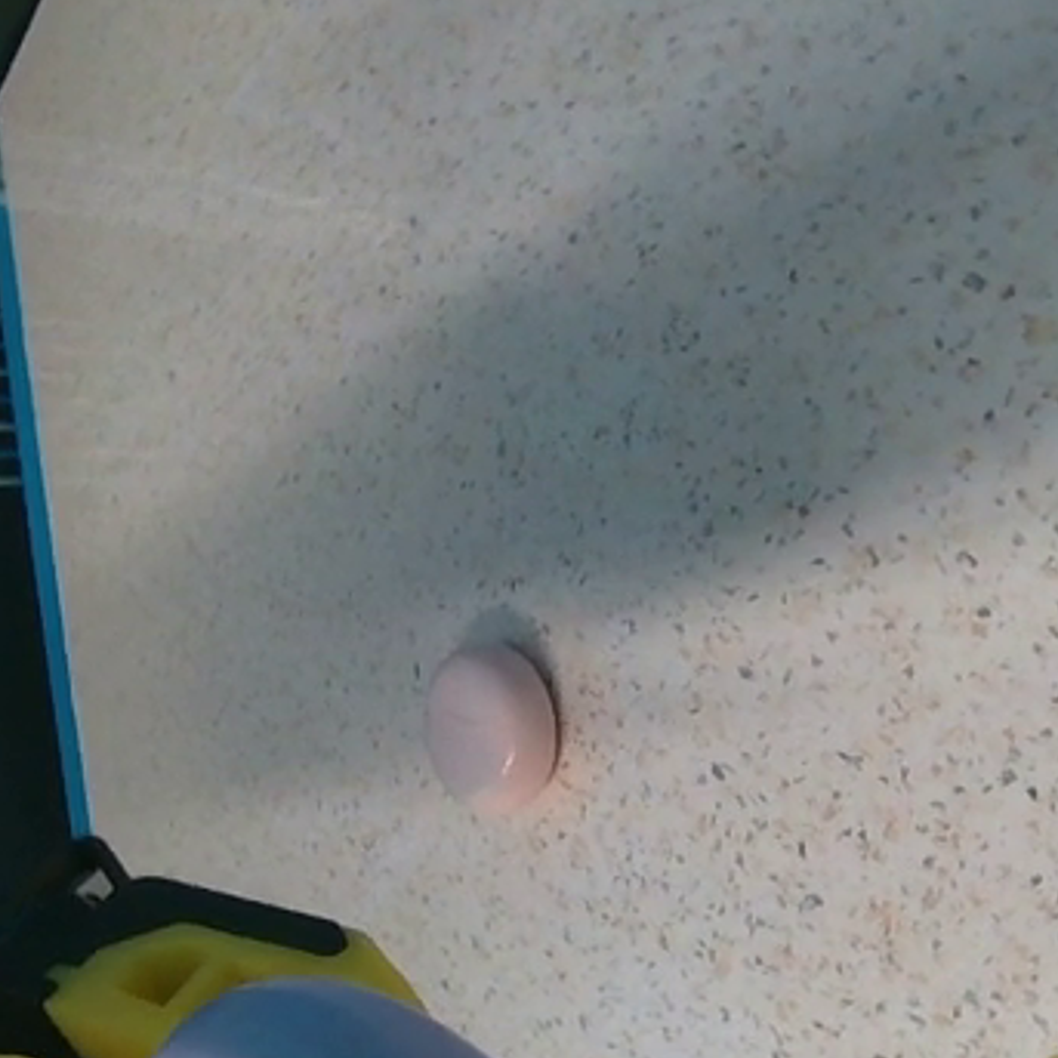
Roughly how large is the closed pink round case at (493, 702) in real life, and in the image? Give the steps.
Physical size ≈ 4.9 cm
Opposite edges: (493, 636), (493, 809)
Size in the image = 809 - 636 = 173 px
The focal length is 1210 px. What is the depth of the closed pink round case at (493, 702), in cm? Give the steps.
Distance = focal length · physical size / size in the image = 1210 · 4.9 / 173 = 34.3 cm
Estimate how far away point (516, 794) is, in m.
0.338
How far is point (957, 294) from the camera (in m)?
0.229
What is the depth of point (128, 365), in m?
0.589
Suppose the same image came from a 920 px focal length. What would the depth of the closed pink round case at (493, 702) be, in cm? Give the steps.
Distance = focal length · physical size / size in the image = 920 · 4.9 / 173 = 26.1 cm
